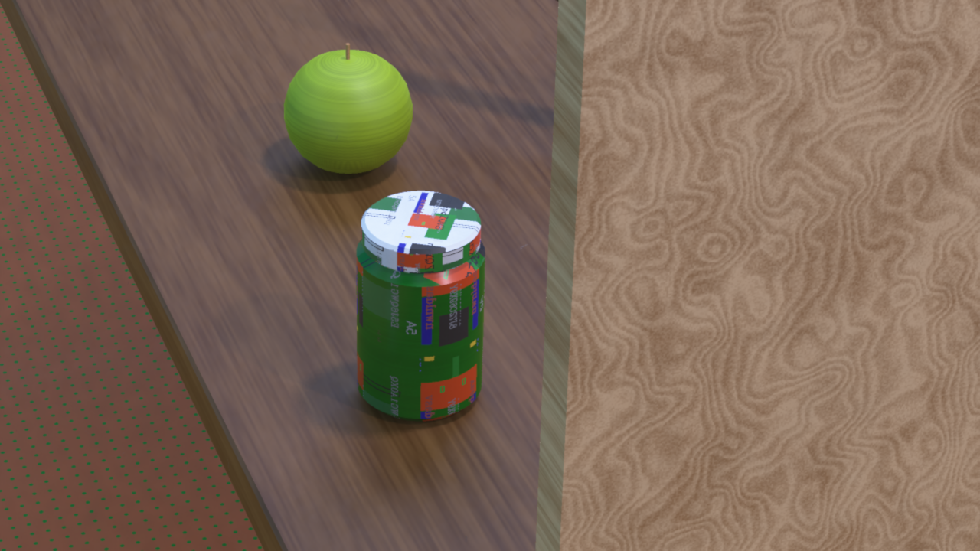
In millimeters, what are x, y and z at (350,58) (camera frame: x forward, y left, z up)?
(1544, 86, 134)

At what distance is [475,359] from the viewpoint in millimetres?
1345

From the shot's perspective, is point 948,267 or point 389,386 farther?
point 389,386

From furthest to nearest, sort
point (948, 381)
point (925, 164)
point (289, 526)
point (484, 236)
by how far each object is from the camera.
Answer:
point (484, 236) > point (289, 526) > point (948, 381) > point (925, 164)

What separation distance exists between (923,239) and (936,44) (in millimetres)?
72

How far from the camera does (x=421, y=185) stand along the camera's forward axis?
156.2 centimetres

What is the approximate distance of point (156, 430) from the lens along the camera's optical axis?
242.1 cm

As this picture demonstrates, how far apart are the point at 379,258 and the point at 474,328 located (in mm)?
68

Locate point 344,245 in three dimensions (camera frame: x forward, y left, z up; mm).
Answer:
(1501, 87, 18)

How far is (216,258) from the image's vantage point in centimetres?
148.5

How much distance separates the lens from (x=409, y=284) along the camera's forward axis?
129.8cm

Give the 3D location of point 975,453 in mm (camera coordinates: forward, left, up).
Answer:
(870, -168, -62)

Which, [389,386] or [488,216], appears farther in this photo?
[488,216]

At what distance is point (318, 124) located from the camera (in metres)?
1.529

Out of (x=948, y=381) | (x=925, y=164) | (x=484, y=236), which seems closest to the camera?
(x=925, y=164)

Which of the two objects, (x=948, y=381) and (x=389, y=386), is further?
(x=389, y=386)

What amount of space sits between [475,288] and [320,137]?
0.826ft

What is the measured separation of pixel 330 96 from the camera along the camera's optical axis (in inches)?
60.08

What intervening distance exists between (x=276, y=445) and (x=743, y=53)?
0.635 m

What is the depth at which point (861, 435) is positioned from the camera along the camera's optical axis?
0.845 m

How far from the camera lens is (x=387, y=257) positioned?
1297mm

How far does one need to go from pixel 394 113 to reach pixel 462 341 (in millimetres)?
253

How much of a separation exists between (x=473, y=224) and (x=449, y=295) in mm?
40
